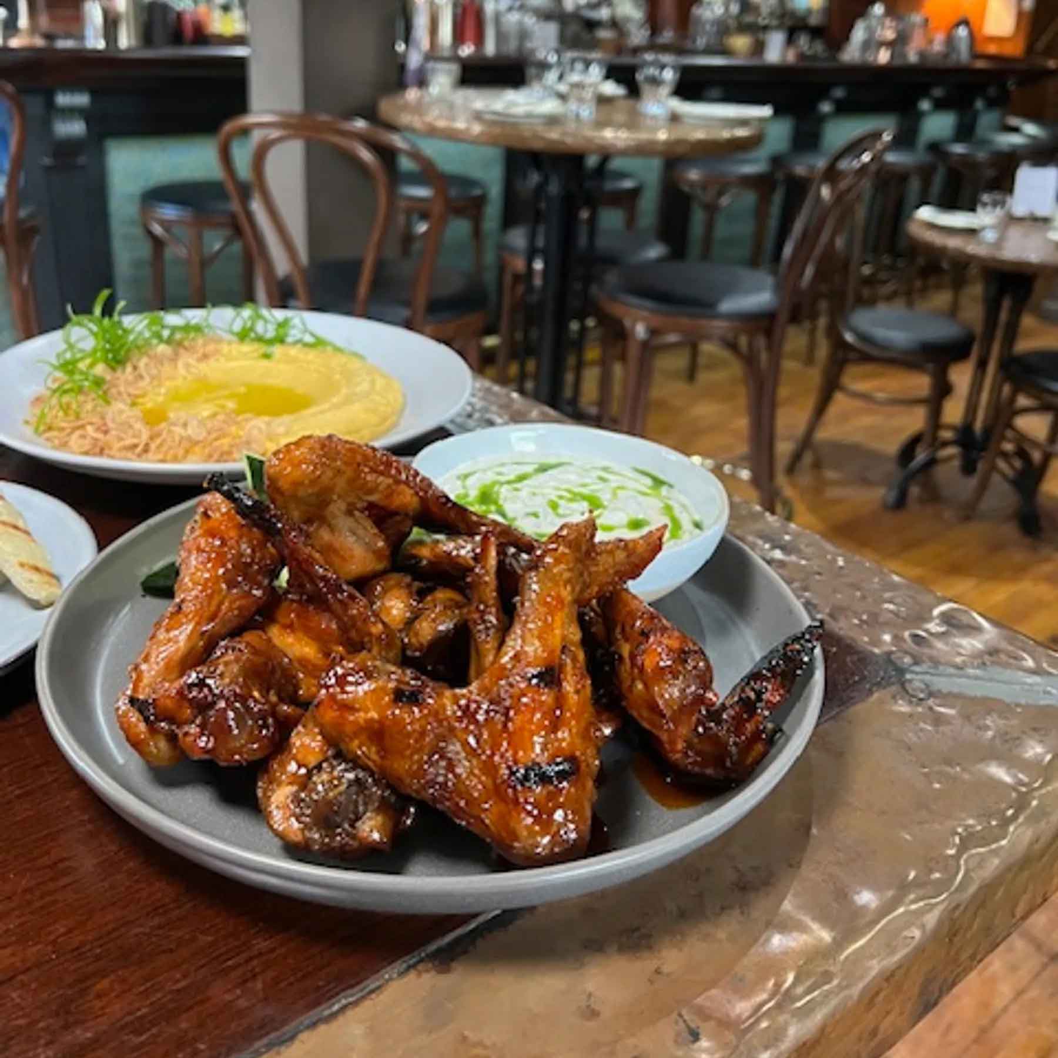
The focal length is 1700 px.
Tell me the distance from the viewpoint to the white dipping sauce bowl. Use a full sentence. The white dipping sauce bowl is at a depth of 27.5 inches.
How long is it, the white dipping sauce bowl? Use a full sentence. In the real world, the longest dimension of the white dipping sauce bowl is about 4.8 inches.
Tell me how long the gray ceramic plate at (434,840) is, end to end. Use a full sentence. A ruler laid along the gray ceramic plate at (434,840) would read about 9.7 inches.
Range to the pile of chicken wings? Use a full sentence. Relative to the camera, the pile of chicken wings sits at a depth of 22.8 inches.
